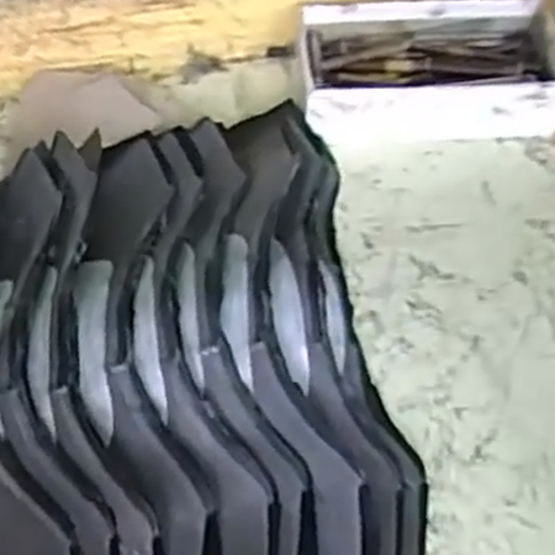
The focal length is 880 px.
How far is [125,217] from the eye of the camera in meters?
0.567

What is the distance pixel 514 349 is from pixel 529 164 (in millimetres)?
156

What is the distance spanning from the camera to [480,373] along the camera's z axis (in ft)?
1.802

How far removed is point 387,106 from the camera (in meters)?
0.623

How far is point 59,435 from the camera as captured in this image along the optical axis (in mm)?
463

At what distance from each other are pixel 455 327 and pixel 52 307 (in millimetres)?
251

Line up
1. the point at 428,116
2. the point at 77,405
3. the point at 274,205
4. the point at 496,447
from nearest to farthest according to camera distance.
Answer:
1. the point at 77,405
2. the point at 496,447
3. the point at 274,205
4. the point at 428,116

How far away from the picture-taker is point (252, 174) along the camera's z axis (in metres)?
0.595

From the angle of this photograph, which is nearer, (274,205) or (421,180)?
(274,205)

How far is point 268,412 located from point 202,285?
0.092 m

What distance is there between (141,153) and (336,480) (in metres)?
0.269

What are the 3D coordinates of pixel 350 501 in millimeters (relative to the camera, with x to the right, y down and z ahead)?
(39, 118, 465)

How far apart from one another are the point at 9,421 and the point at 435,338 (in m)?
0.265

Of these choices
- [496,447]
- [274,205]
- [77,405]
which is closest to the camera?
[77,405]

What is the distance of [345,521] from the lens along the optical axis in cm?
46.2

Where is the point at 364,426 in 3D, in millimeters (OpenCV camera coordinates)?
(50, 85, 506)

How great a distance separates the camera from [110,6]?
0.644 meters

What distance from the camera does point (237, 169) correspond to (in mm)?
601

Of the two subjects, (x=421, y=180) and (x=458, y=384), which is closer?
(x=458, y=384)

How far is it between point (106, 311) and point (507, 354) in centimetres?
25.0

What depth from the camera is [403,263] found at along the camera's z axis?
0.592m

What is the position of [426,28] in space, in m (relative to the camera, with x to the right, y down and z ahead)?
(0.112, -0.188, 0.678)
